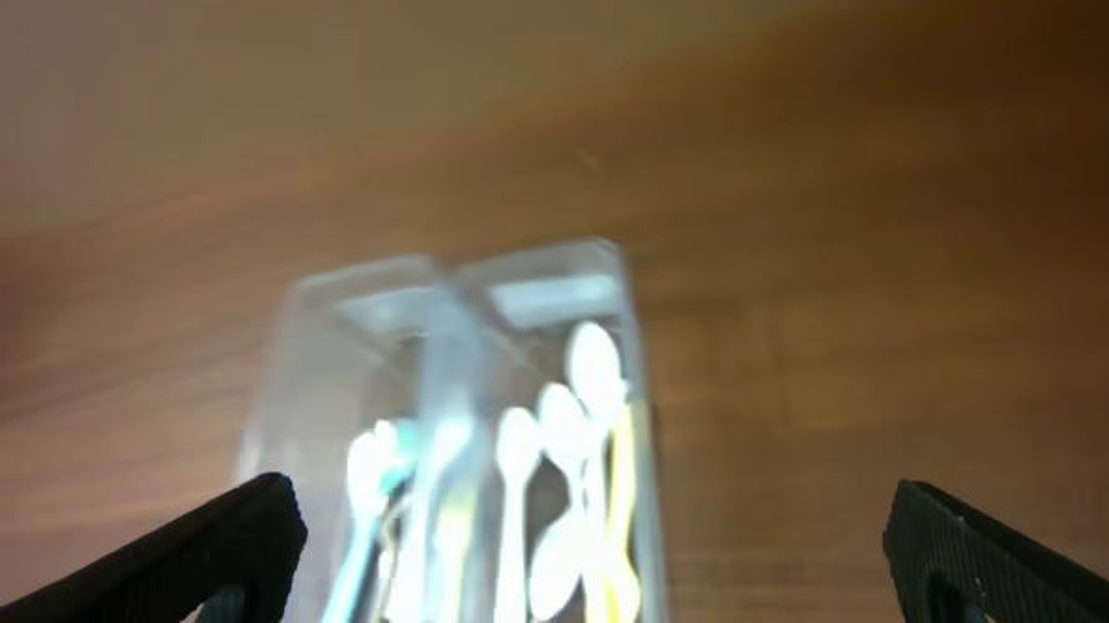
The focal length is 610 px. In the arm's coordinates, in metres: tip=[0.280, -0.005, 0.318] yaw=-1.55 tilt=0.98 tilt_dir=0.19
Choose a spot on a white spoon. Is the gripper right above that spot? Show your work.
White spoon: at (517, 448)
Going straight down, the gripper lands at: (728, 605)
Gap right in the picture ≈ -0.140 m
Gap up in the picture ≈ 0.103 m
Picture right, in the arm's axes = (cos(yaw), sin(yaw)) = (cos(-1.55), sin(-1.55)) = (0.021, -1.000)
Picture up, in the arm's axes = (-sin(yaw), cos(yaw)) = (1.000, 0.021)
Move = gap right × picture right + gap up × picture up = -0.140 × (0.021, -1.000) + 0.103 × (1.000, 0.021) = (0.100, 0.142) m
New position = tip + move = (0.280, -0.005) + (0.100, 0.142) = (0.380, 0.137) m
Distance to move = √(0.100² + 0.142²) = 0.174 m
Lined up (within 0.02 m)? 0.174 ≥ 0.02, so no
